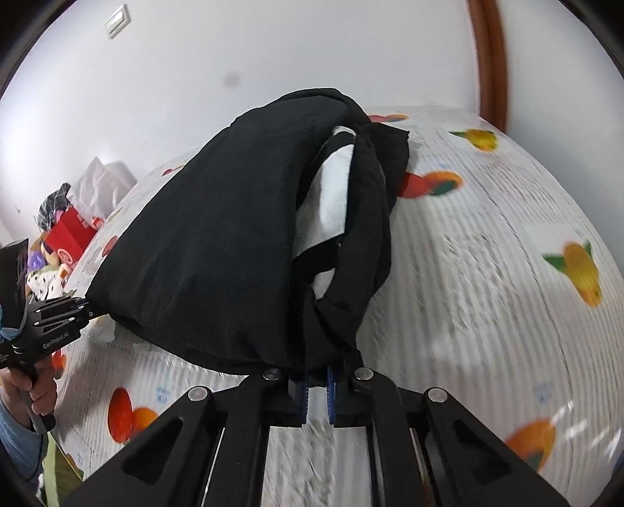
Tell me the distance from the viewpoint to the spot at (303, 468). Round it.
The spot at (303, 468) sits about 9 centimetres away.
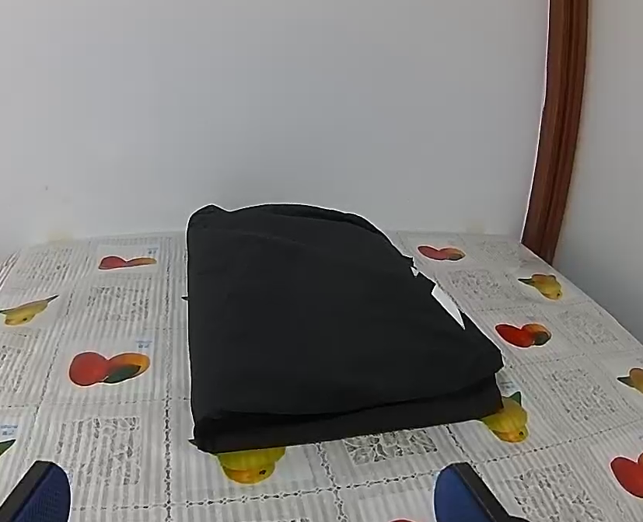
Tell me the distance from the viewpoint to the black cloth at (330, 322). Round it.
The black cloth at (330, 322) sits about 43 centimetres away.
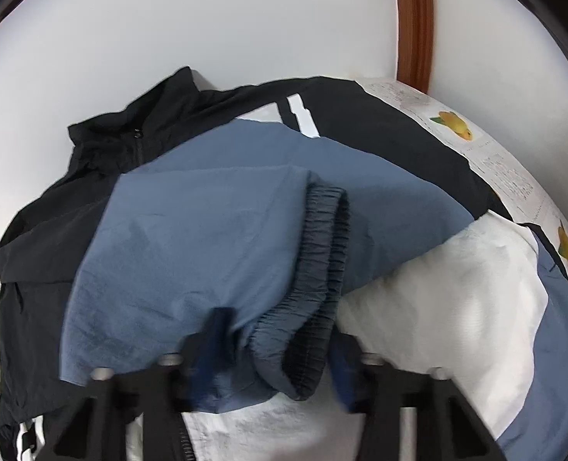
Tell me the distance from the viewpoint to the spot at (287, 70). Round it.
The spot at (287, 70) sits about 33 centimetres away.
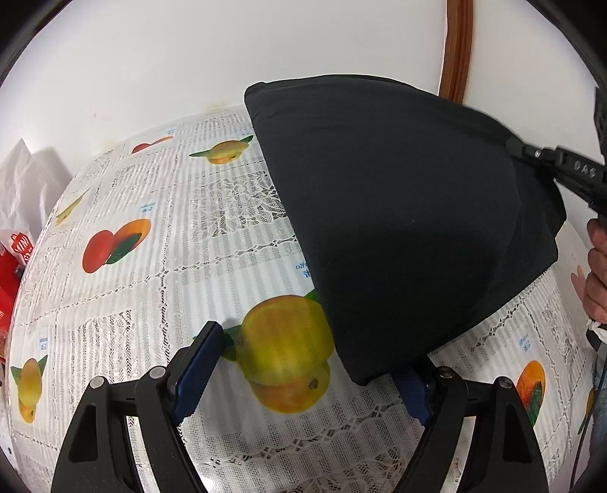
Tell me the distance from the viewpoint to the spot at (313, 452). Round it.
The spot at (313, 452) sits about 9 centimetres away.
